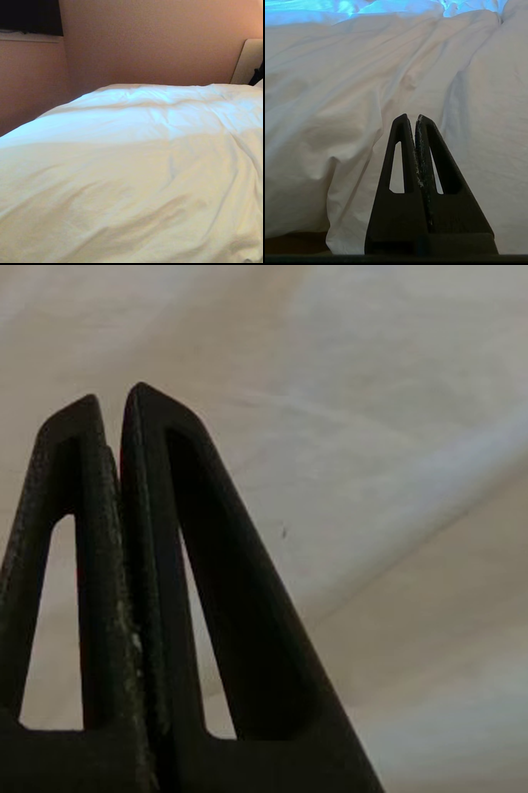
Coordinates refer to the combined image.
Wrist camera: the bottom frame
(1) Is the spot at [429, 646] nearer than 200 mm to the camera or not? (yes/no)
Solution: No
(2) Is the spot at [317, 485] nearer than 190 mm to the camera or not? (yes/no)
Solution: No
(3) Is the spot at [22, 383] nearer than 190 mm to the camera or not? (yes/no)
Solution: No
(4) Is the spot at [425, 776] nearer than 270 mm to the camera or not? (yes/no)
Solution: No
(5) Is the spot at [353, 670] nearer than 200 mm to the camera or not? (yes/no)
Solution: No
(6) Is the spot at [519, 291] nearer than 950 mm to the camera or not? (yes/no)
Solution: Yes
